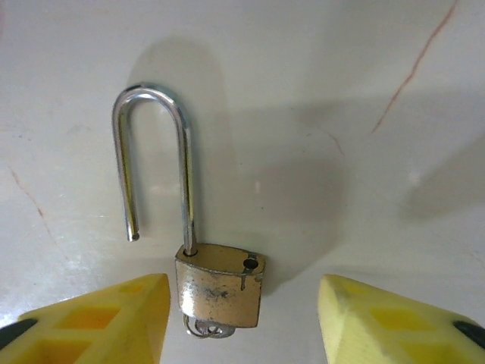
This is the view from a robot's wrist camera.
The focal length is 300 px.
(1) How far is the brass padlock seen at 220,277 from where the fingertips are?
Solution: 0.9 centimetres.
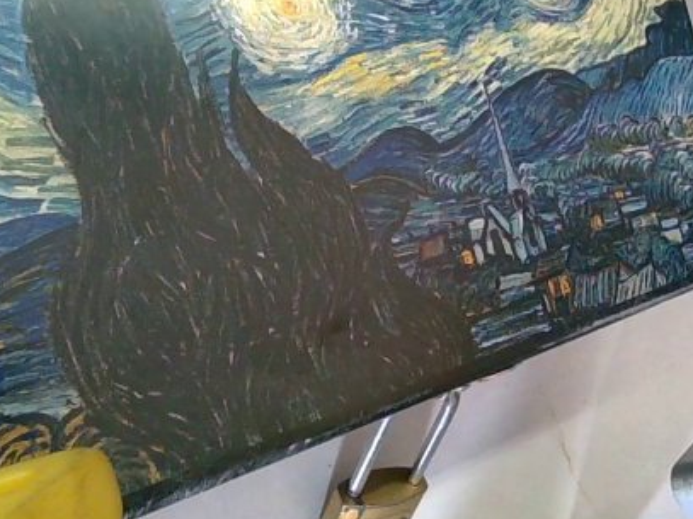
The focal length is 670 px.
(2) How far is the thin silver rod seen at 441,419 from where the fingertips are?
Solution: 14.5 centimetres.
